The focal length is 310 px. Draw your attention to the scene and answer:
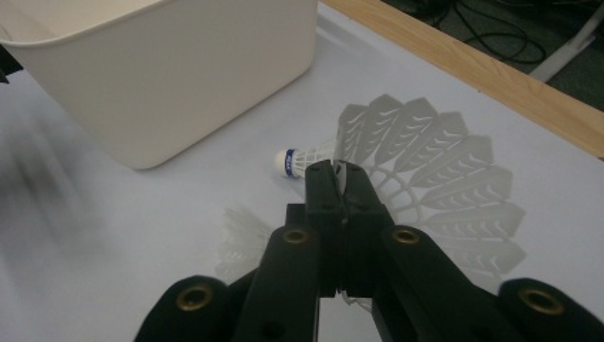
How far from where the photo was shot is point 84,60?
7.31 inches

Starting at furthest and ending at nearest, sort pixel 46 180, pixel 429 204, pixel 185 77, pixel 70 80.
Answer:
pixel 46 180
pixel 185 77
pixel 70 80
pixel 429 204

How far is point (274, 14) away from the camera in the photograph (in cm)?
26.4

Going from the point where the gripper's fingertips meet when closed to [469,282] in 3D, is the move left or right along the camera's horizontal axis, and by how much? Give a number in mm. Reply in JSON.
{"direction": "right", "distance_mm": 22}

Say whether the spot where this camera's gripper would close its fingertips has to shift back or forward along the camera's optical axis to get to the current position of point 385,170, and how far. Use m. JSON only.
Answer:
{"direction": "forward", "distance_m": 0.051}

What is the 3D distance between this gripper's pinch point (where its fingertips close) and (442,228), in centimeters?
7.7

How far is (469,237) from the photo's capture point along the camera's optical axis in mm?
146

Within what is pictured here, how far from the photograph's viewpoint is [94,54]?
187 mm

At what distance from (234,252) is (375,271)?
200 mm

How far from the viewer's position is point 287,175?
28.1 centimetres

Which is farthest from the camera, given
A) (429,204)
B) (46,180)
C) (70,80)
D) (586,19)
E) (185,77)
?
(586,19)

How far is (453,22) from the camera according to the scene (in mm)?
1518

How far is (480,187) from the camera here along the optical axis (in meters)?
0.15

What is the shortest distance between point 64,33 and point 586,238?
20.71 inches

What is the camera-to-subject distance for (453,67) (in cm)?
40.7

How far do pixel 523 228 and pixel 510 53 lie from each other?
4.790 feet

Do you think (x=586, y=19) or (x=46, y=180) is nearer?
(x=46, y=180)

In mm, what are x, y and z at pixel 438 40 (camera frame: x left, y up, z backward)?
(-194, 185, -437)

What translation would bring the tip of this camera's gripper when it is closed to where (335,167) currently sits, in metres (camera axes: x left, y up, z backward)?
(-0.005, 0.008, -0.010)

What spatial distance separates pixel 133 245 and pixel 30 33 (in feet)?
0.72

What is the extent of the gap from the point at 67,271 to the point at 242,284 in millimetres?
259

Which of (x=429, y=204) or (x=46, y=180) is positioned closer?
(x=429, y=204)

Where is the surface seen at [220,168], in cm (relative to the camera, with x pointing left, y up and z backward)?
(7.9, 0.2, -30.1)

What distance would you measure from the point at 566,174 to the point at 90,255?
435mm

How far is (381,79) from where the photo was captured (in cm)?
36.5

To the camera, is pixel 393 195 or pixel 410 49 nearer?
pixel 393 195

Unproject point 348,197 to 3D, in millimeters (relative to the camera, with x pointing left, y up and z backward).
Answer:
(-13, -8, -87)
